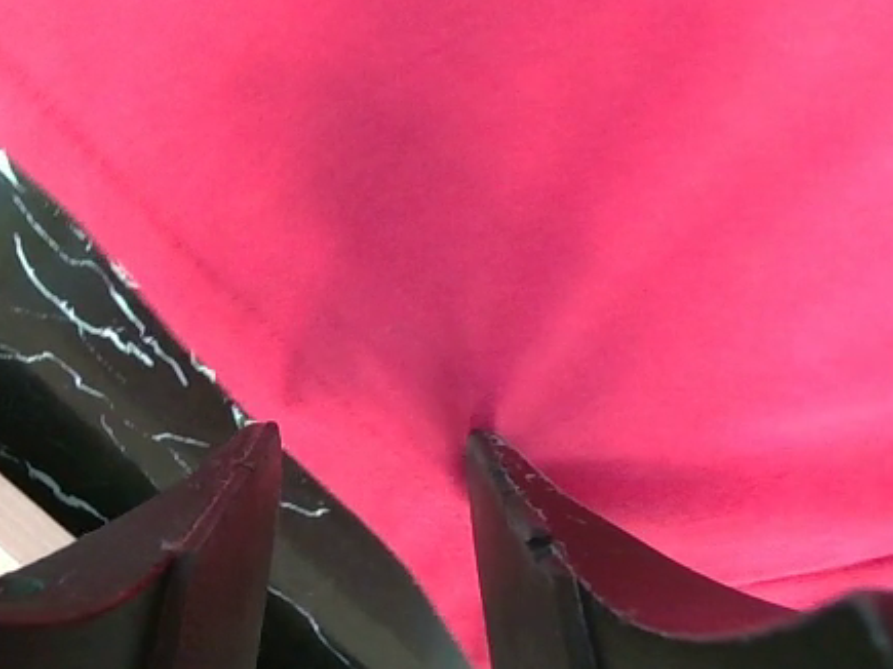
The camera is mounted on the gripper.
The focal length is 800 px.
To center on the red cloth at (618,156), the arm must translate right.
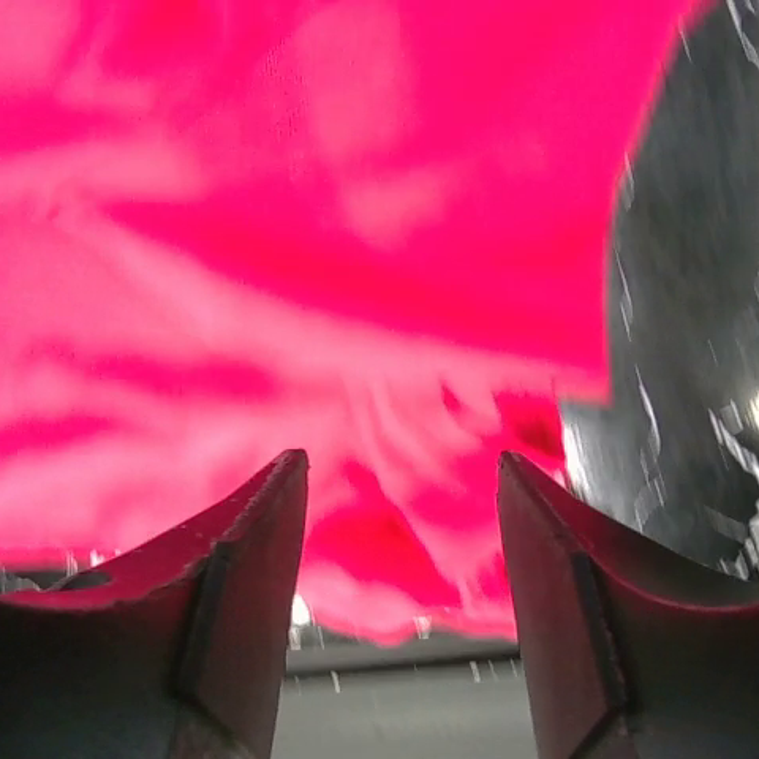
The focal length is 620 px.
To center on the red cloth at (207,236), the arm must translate left.
